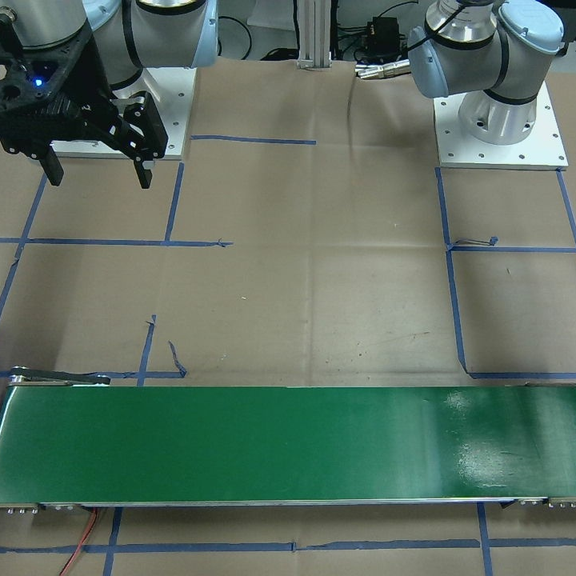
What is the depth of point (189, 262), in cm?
94.7
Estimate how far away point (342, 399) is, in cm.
76.8
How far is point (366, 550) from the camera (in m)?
0.74
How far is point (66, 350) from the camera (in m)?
0.86
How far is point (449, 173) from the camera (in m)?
1.08
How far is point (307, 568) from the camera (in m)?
0.72
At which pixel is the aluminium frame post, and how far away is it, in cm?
(314, 16), 108.9 cm
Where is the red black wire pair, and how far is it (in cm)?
(94, 513), 73.3 cm
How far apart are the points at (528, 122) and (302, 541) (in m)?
0.86
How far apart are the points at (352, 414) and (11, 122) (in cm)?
51.8
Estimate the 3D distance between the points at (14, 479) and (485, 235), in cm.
79.8
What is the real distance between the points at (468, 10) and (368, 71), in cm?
36.0
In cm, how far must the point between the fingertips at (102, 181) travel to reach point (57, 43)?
17.4
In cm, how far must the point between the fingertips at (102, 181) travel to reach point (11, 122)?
17.5
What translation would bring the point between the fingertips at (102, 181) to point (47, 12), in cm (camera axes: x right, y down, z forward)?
3.8, -9.0, -17.6
